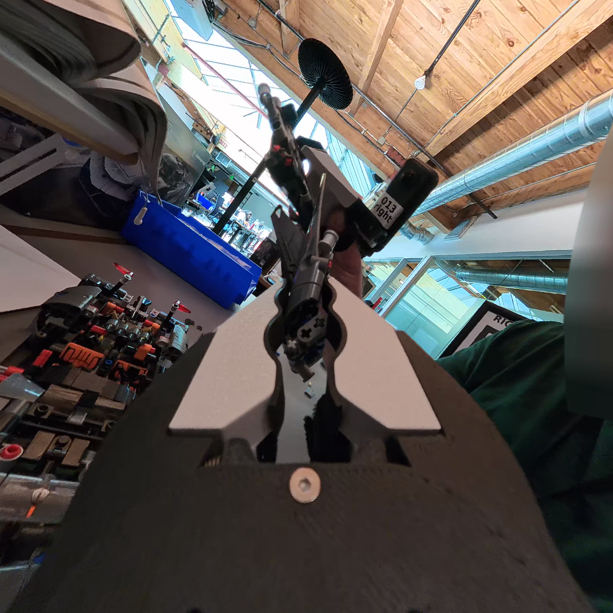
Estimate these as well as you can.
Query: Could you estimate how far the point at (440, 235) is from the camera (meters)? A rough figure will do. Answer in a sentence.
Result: The distance between the lens and the point at (440, 235) is 4.64 m.
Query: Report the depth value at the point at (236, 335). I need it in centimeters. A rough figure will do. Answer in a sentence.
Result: Seen from the camera, the point at (236, 335) lies at a depth of 9 cm.
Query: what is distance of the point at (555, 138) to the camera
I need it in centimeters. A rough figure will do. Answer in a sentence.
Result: The depth of the point at (555, 138) is 174 cm.
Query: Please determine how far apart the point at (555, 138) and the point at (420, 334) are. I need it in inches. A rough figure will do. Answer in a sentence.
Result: In the real scene, the point at (555, 138) and the point at (420, 334) are separated by 129 in, point to point.
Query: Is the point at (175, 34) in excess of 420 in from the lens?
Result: no
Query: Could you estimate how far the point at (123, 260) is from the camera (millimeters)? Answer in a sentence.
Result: In this image, the depth of the point at (123, 260) is roughly 451 mm.
